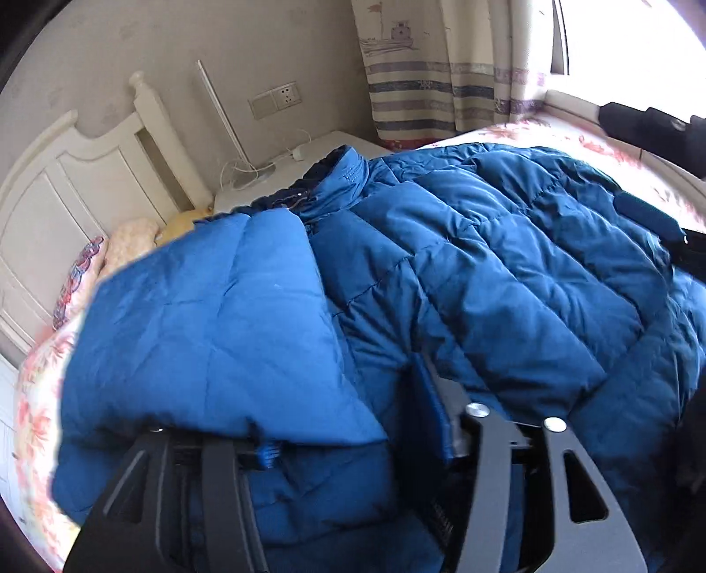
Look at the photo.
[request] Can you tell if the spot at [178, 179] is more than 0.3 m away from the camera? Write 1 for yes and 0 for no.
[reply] 1
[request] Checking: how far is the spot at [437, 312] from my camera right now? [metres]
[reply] 0.126 m
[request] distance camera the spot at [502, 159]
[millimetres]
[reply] 180 mm
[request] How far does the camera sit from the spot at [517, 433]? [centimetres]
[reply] 6.4 cm
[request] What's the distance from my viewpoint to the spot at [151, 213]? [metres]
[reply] 0.742 m
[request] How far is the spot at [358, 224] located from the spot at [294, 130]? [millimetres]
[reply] 884 mm
